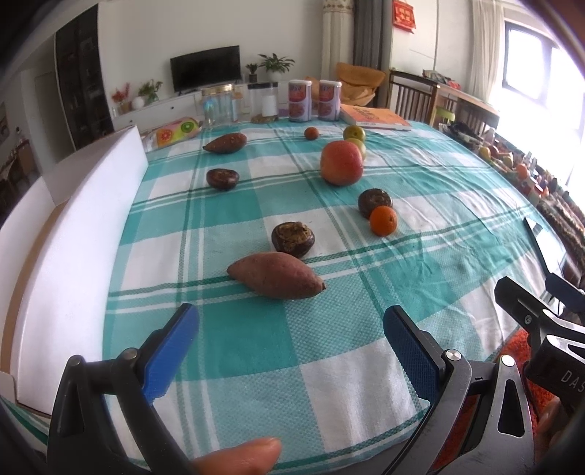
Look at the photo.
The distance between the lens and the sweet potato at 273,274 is 7.0 in.
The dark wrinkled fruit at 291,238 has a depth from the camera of 8.6 in.
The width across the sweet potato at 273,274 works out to 1.5 in.
